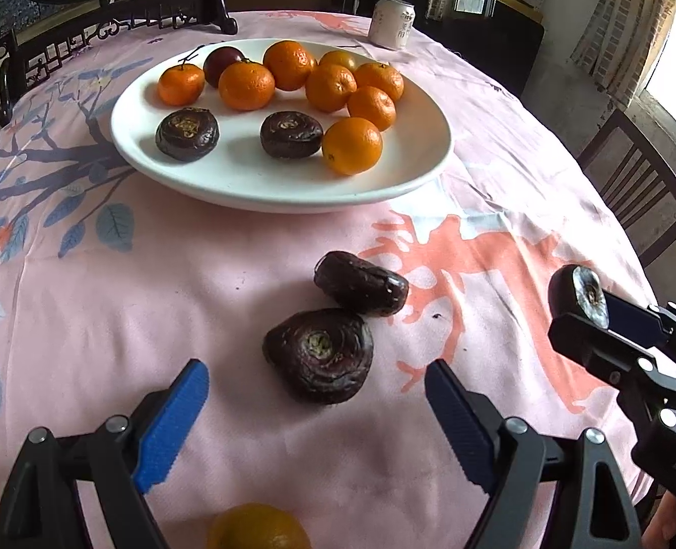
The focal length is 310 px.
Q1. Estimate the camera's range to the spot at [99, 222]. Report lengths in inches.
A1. 5.6

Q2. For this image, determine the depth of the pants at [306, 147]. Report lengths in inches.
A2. can't see any pants

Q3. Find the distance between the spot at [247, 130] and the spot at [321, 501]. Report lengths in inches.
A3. 8.9

